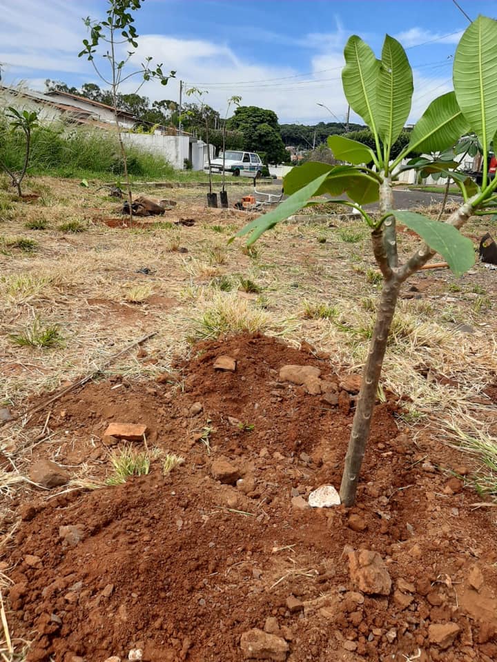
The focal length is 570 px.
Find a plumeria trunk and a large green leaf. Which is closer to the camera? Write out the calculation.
Plumeria trunk: at (381, 332), depth ~ 143.4 cm
Large green leaf: at (393, 91), depth ~ 128.6 cm
Comparison: 128.6 < 143.4
Closer: large green leaf
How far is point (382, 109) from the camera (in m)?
1.307
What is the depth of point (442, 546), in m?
1.592
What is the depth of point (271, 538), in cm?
162.2
